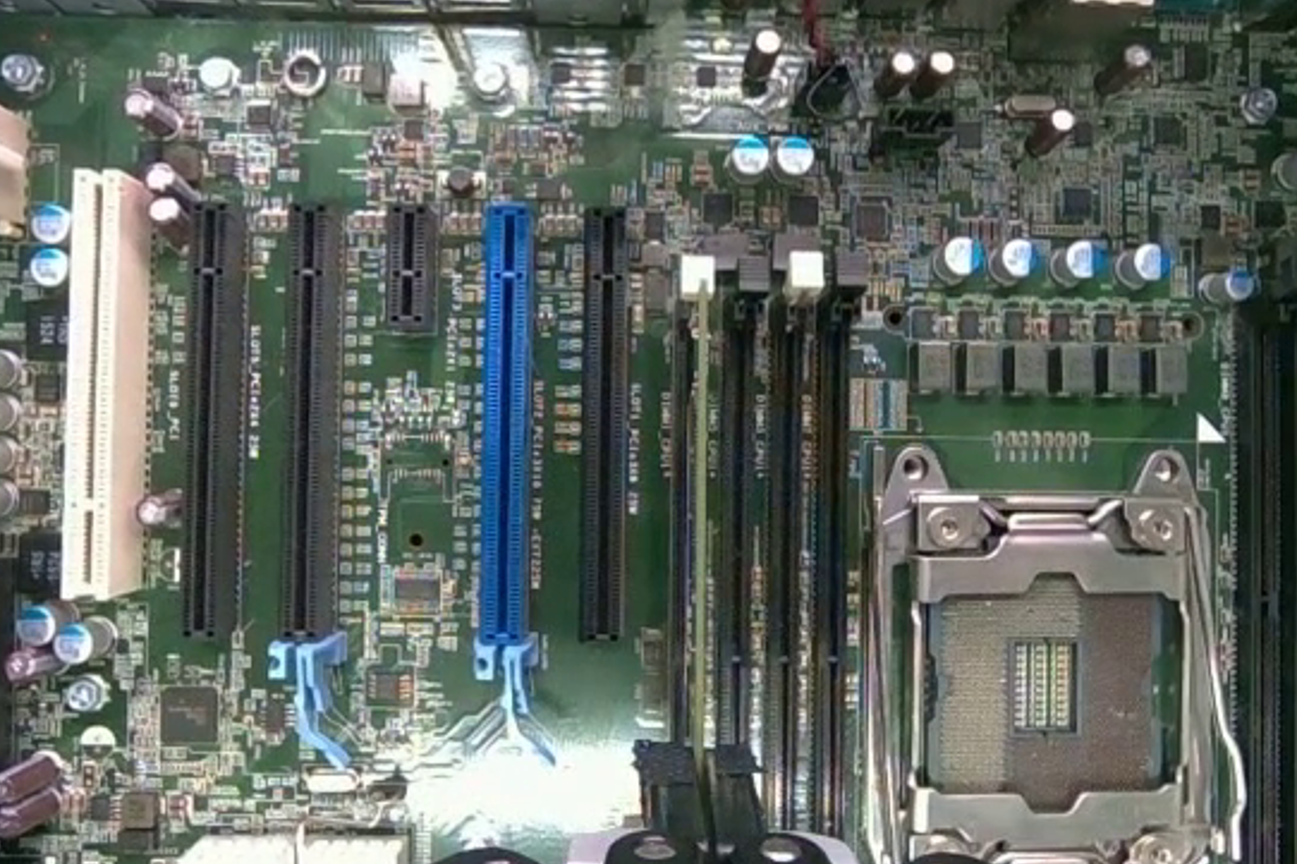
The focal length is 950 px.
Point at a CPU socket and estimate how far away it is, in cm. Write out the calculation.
Position in the image: (1046, 673)
Opposite edges: (866, 680), (1220, 688)
Size in pixels = √((1220 - 866)² + (688 - 680)²) = 354 px
Actual size ≈ 7.8 cm
Distance from the camera = focal length × actual size / size in pixels = 950 × 7.8 / 354 = 20.9 cm
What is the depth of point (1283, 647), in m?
0.205
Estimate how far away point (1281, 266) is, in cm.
20.1
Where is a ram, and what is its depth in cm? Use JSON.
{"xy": [690, 534], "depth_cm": 20.1}
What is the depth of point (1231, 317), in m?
0.208
